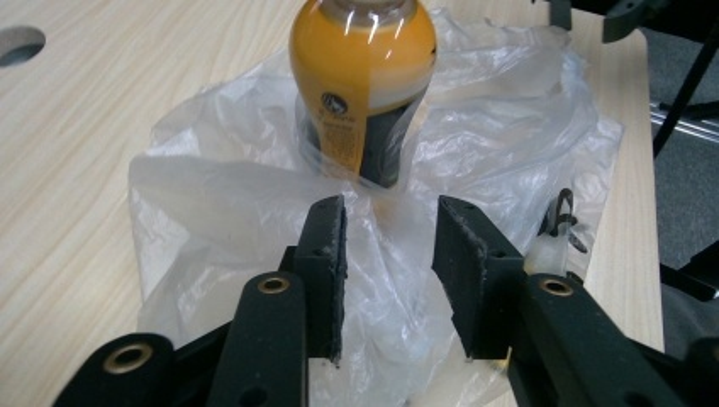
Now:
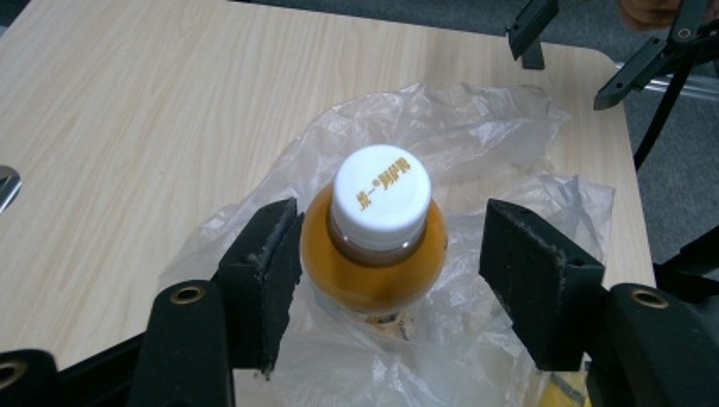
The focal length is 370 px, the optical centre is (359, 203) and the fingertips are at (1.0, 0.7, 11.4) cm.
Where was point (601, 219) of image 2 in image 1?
[606, 151]
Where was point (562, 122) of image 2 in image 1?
[580, 69]
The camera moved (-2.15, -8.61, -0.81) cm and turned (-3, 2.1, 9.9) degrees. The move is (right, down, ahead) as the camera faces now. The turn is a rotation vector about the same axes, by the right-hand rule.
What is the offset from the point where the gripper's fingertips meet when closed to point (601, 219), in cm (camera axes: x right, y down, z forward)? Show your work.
In image 1: (606, 151)
Lens distortion: small
Corrected for the turn = (606, 151) rotated by (3, -2.1, -9.9) degrees = (576, 92)
Disparity in y = 92 - 219 = -127 px
Pixels from centre = 92 - 203 = -111 px
Depth = (focal length * move down - pixels from centre * move ahead) / disparity = (370 * (-8.61) - (-111) * (-0.81)) / (-127) = (-3185.7 - 89.91) / (-127) = -3275.61 / (-127) = 25.8 cm
Right of the camera = (x - centre x) * depth / focal length = (601 - 359) * 25.8 / 370 = 16.9 cm
Down from the camera = (y - centre y) * depth / focal length = (219 - 203) * 25.8 / 370 = 1.1 cm
Offset = (right, down, depth) - fingertips = (16.9, 1.1, 25.8) - (1.0, 0.7, 11.4) = (15.9, 0.4, 14.4) cm
Between the fingers? no
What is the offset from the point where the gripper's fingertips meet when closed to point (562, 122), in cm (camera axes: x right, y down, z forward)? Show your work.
In image 1: (580, 69)
Lens distortion: small
Corrected for the turn = (580, 69) rotated by (3, -2.1, -9.9) degrees = (539, 14)
Disparity in y = 14 - 122 = -108 px
Pixels from centre = 14 - 203 = -189 px
Depth = (focal length * move down - pixels from centre * move ahead) / disparity = (370 * (-8.61) - (-189) * (-0.81)) / (-108) = (-3185.7 - 153.09) / (-108) = -3338.79 / (-108) = 30.9 cm
Right of the camera ≈ 17.1 cm
Down from the camera ≈ -6.8 cm
Offset = (right, down, depth) - fingertips = (17.1, -6.8, 30.9) - (1.0, 0.7, 11.4) = (16.1, -7.5, 19.5) cm
Between the fingers? no
